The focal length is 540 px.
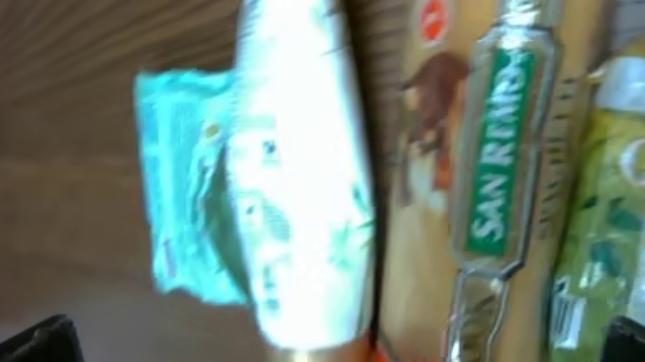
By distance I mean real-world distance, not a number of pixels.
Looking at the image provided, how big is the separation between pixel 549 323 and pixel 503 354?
21 mm

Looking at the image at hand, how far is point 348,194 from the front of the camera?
0.225 metres

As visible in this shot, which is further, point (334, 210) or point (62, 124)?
point (62, 124)

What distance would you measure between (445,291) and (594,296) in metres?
0.051

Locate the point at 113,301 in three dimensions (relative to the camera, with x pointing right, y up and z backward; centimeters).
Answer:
(-14.1, -8.1, -37.1)

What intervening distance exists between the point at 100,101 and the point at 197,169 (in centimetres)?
12.4

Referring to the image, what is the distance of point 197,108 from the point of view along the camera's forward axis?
25.9 cm

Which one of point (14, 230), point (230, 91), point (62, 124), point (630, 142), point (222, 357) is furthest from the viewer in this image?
point (14, 230)

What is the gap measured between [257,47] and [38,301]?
0.312 m

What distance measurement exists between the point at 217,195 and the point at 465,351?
13.6 centimetres

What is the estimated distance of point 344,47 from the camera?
0.214 metres

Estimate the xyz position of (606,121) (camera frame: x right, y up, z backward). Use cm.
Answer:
(8.9, 1.9, -16.4)

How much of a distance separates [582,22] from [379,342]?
5.81 inches

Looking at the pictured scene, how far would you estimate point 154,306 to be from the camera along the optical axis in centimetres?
34.9

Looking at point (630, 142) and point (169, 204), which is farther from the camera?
point (169, 204)

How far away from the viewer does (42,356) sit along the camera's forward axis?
86 millimetres

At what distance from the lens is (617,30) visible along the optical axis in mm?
188

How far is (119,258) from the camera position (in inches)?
14.15

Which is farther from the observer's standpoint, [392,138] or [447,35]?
[392,138]

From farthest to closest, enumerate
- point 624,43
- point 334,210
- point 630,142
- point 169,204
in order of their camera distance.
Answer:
point 169,204
point 334,210
point 624,43
point 630,142

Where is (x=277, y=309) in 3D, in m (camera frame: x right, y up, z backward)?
(-0.019, -0.054, -0.232)

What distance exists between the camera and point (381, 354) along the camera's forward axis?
0.227 meters

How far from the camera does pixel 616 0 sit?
0.613 feet
